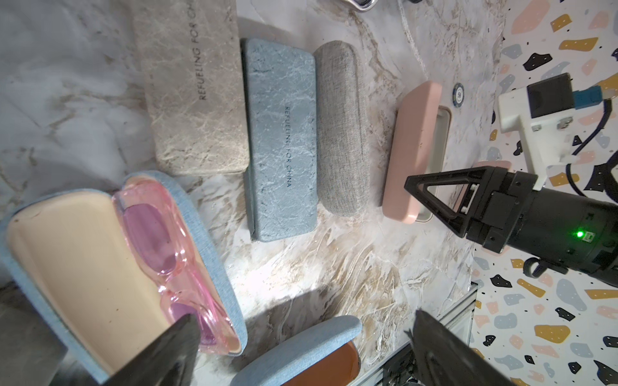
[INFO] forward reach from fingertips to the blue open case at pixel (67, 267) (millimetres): 37
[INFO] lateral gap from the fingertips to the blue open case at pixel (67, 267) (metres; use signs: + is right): -0.14
